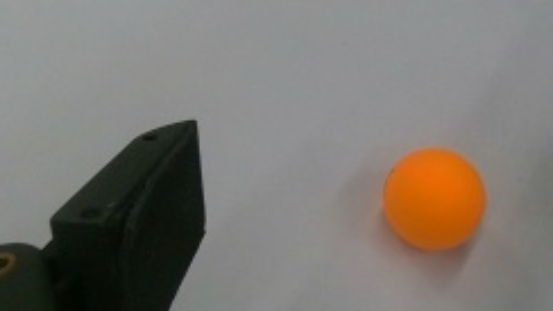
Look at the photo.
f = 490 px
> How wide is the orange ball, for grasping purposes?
Somewhere near 3.9 centimeters.
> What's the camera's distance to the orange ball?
18.1 centimeters or so.
